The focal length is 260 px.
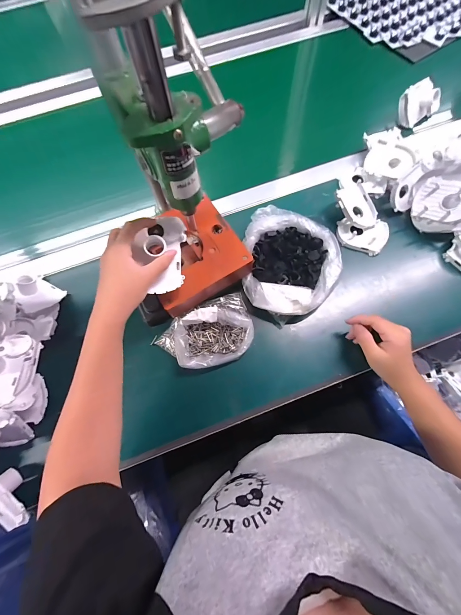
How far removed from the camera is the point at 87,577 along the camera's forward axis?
0.197 meters

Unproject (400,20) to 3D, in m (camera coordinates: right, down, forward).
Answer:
(0.414, -0.698, 0.630)

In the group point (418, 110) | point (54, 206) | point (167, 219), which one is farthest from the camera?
point (54, 206)

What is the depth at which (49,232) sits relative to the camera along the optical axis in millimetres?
1166

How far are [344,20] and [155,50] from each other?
0.811 meters

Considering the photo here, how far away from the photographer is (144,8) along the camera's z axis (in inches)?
6.04

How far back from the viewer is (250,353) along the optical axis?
17.50 inches

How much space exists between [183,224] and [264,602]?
373 millimetres

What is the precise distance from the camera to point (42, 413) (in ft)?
1.296

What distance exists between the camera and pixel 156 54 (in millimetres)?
182

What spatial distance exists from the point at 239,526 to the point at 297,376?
23.6cm

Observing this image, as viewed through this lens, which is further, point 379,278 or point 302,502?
point 379,278

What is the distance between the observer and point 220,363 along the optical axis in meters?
0.401

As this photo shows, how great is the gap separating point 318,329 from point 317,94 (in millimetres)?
806

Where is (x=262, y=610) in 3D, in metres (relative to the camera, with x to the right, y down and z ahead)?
(0.023, 0.215, 0.191)

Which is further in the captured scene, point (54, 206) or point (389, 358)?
point (54, 206)

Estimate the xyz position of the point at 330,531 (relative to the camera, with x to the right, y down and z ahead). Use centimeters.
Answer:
(8.4, 18.7, 22.4)

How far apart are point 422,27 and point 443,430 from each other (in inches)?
35.12

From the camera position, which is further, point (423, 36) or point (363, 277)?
point (423, 36)

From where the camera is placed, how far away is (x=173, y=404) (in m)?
0.424

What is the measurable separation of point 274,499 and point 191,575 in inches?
3.69

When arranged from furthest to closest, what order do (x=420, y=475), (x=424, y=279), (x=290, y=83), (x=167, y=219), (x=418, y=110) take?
(x=290, y=83)
(x=418, y=110)
(x=424, y=279)
(x=167, y=219)
(x=420, y=475)

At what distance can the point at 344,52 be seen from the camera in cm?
68.9
